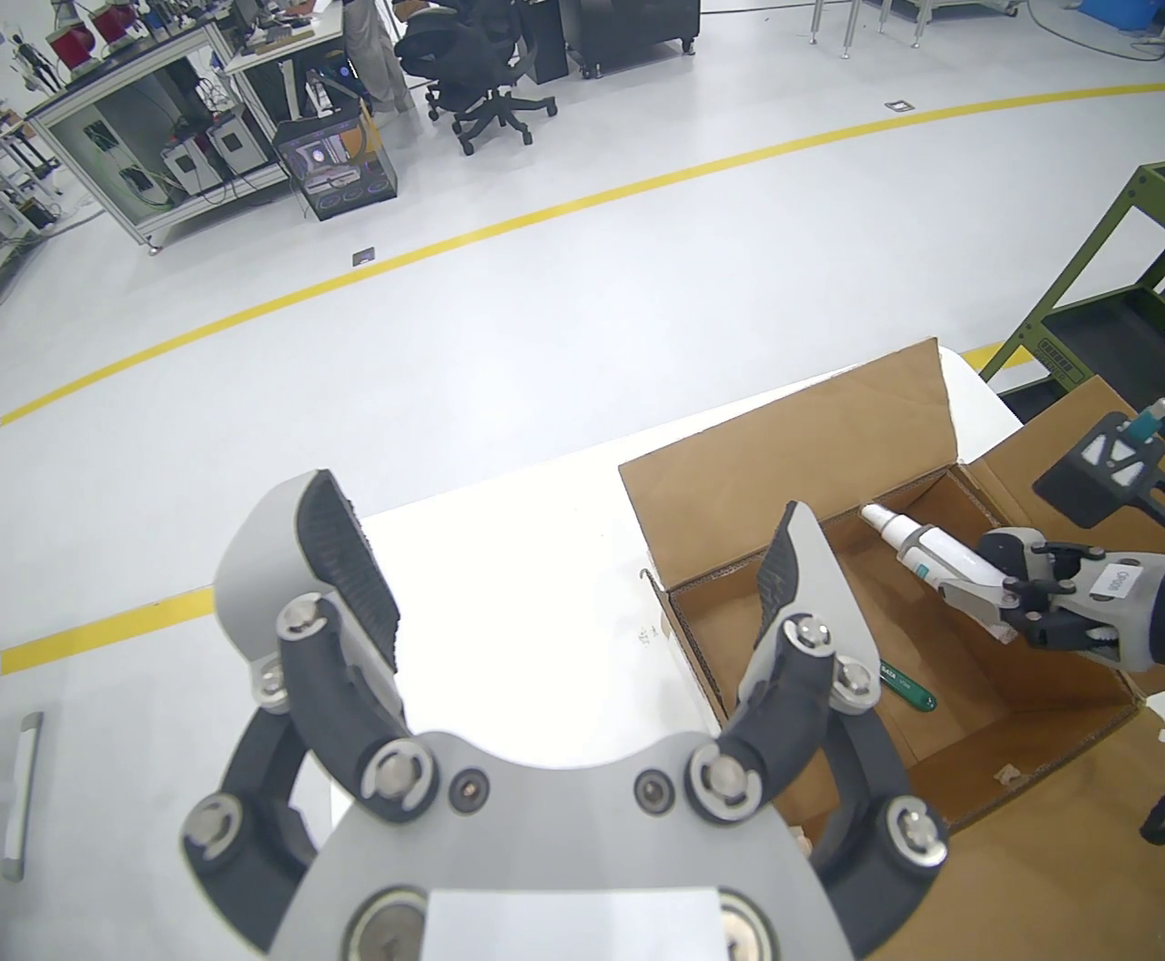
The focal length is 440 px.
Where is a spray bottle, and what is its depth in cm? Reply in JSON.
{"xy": [940, 559], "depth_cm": 33.0}
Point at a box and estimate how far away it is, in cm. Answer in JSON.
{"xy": [863, 435], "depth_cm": 38.5}
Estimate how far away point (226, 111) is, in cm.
223.9
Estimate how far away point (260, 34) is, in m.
1.98
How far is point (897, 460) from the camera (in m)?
0.39
